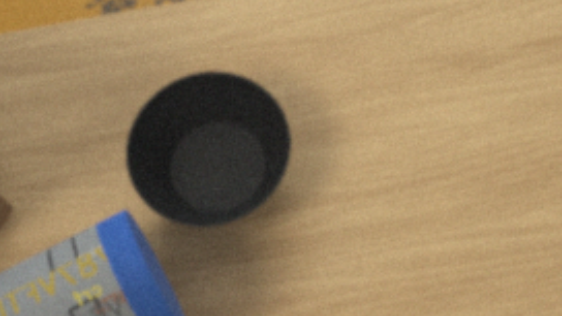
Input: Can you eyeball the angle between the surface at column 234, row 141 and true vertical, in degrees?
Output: 90
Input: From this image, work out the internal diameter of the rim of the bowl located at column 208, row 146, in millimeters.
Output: 83
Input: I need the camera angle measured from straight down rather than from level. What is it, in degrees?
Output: 21
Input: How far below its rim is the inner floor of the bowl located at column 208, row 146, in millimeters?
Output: 29
